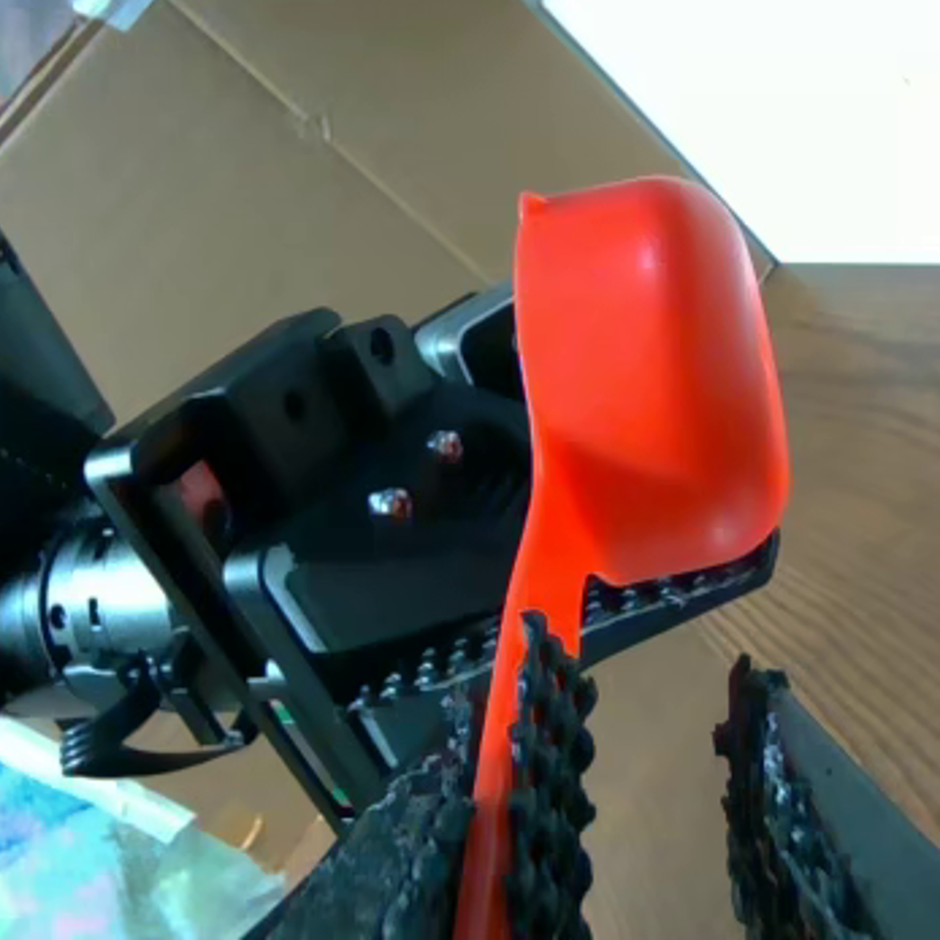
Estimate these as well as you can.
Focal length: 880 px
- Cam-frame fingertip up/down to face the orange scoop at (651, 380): Up.
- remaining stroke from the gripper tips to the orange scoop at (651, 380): 4.1cm.
